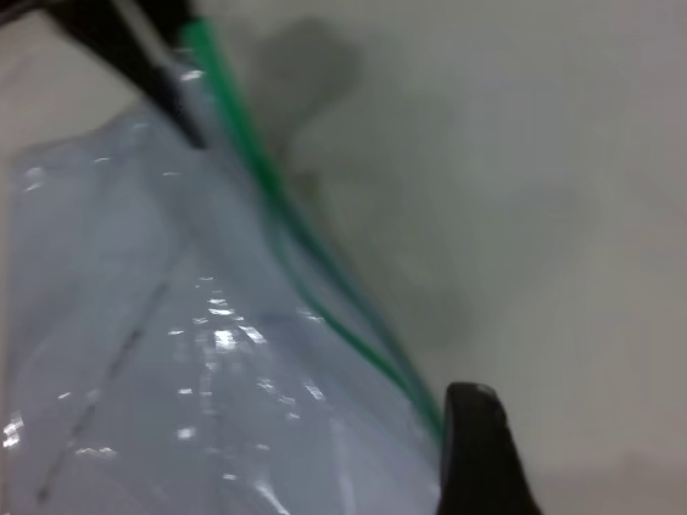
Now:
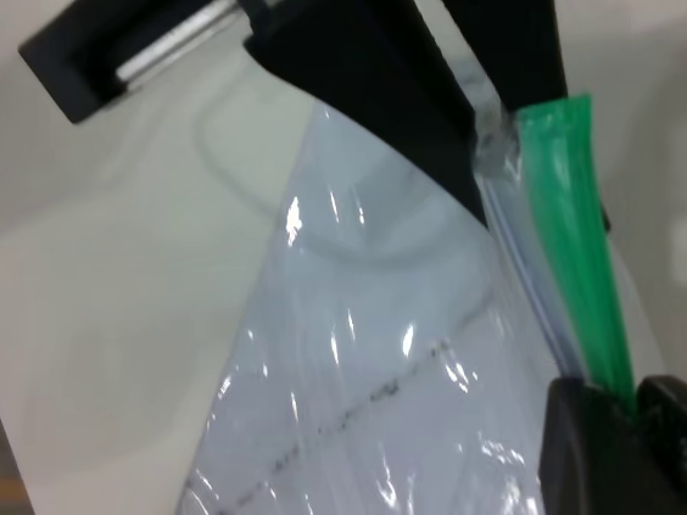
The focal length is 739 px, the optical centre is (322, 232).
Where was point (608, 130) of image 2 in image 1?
[340, 187]
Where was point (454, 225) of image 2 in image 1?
[247, 255]
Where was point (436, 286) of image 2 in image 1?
[238, 299]
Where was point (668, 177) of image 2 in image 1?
[377, 213]
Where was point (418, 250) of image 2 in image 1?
[222, 275]
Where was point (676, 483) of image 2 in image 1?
on the gripper
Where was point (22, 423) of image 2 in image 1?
out of view
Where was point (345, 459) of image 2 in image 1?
[179, 434]
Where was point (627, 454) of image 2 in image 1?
on the gripper
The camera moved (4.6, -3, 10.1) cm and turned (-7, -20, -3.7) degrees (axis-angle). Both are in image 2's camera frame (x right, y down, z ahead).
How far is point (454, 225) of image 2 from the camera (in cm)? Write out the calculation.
In image 1: (247, 255)
Lens distortion: small
Without the rotation = (247, 255) rotated by (7, 20, 3.7) degrees = (511, 167)
Disparity in y = 167 − 225 = -58 px
Pixels from centre = 167 − 232 = -65 px
Depth = (focal length × move down − pixels from centre × move ahead) / disparity = (739 × (-3) − (-65) × 10.1) / (-58) = (-2217 − (-656.5)) / (-58) = -1560.5 / (-58) = 26.9 cm
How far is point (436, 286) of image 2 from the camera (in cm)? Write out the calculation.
In image 1: (238, 299)
Lens distortion: small
Without the rotation = (238, 299) rotated by (7, 20, 3.7) degrees = (498, 211)
Disparity in y = 211 − 286 = -75 px
Pixels from centre = 211 − 232 = -21 px
Depth = (focal length × move down − pixels from centre × move ahead) / disparity = (739 × (-3) − (-21) × 10.1) / (-75) = (-2217 − (-212.1)) / (-75) = -2004.9 / (-75) = 26.7 cm
